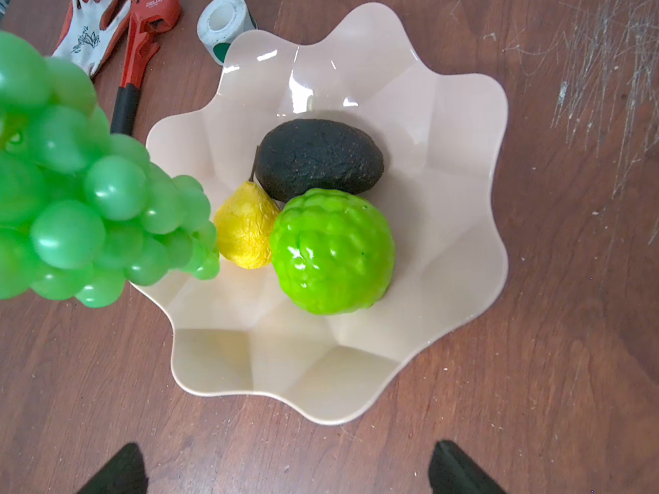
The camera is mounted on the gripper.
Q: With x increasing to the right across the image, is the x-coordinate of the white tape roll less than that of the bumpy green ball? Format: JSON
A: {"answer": "yes"}
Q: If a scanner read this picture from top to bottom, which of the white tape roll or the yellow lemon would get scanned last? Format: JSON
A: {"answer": "the yellow lemon"}
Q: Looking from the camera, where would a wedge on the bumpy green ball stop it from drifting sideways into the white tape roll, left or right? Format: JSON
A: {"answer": "left"}
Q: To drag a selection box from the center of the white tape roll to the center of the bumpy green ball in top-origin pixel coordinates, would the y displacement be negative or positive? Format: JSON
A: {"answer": "positive"}
